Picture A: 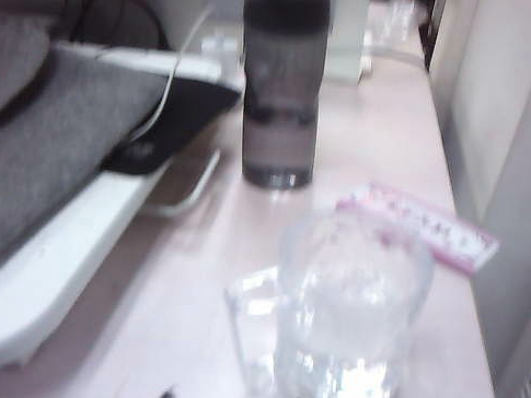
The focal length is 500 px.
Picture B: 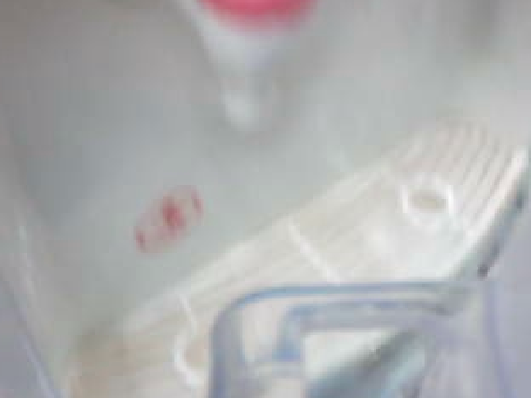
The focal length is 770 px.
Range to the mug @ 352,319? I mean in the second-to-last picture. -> It's roughly 23.0 centimetres from the lens.
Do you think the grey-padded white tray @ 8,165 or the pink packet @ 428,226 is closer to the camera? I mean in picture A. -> It looks like the grey-padded white tray is nearer.
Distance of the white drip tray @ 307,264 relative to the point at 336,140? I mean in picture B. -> Looks like 5.4 centimetres.
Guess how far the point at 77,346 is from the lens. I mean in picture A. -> Its depth is about 31.6 centimetres.
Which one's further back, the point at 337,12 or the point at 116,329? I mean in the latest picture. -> I'd go with the point at 116,329.
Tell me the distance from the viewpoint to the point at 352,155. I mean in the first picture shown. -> Estimated at 54.3 centimetres.
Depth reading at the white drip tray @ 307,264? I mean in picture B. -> Somewhere near 32.3 centimetres.
